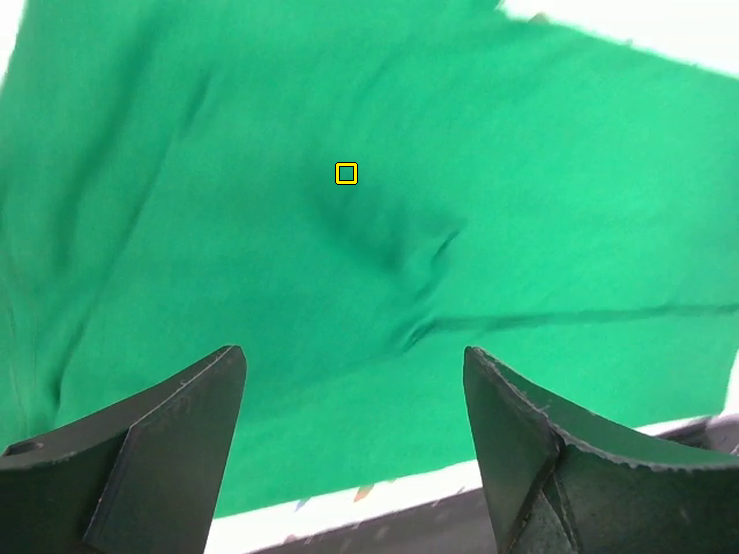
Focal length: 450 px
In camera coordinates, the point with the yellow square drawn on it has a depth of 24.1 centimeters.
